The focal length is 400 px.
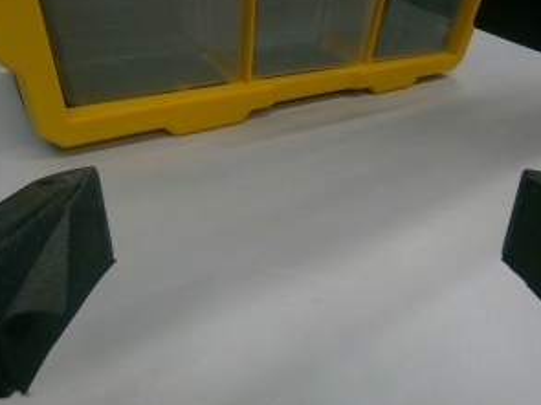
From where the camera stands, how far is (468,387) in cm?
14.5

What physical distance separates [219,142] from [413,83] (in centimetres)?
22.1

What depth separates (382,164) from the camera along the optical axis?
0.27 m

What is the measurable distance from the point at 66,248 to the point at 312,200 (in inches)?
6.55

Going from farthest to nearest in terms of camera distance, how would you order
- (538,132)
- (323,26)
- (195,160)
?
1. (538,132)
2. (323,26)
3. (195,160)

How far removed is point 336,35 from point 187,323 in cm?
25.1

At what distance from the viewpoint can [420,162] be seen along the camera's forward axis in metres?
0.28

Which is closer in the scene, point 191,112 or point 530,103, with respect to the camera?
point 191,112

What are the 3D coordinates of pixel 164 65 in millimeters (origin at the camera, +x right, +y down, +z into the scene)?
(-65, -84, 248)

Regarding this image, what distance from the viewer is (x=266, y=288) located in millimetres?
174

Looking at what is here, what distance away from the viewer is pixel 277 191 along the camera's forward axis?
0.761 feet

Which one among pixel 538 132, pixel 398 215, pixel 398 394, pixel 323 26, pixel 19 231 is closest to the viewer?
pixel 19 231

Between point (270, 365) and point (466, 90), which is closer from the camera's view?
point (270, 365)

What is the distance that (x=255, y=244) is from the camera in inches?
7.71

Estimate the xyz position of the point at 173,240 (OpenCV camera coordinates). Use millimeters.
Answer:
(-46, 18, 193)

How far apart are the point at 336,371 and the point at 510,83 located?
1.367 feet

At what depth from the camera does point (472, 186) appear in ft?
0.85

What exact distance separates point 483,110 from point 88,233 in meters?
0.38

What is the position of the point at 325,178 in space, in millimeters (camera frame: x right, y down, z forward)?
(34, -15, 247)

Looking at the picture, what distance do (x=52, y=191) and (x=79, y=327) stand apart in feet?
0.31

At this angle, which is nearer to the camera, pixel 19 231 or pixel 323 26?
pixel 19 231

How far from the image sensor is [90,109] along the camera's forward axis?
0.23m

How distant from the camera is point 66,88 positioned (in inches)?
8.80
